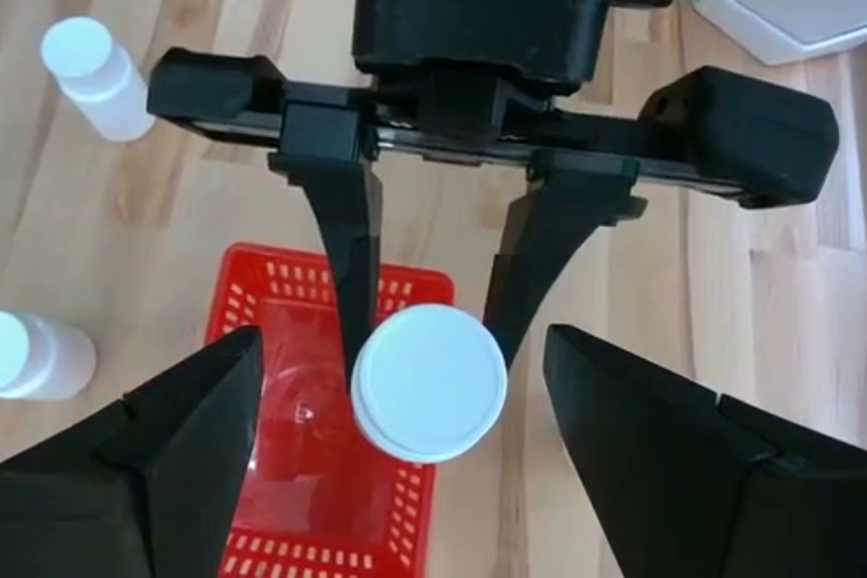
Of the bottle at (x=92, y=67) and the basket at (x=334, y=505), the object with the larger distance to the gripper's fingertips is the bottle.
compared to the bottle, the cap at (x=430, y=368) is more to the right in this shot.
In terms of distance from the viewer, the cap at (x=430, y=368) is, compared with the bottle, closer.
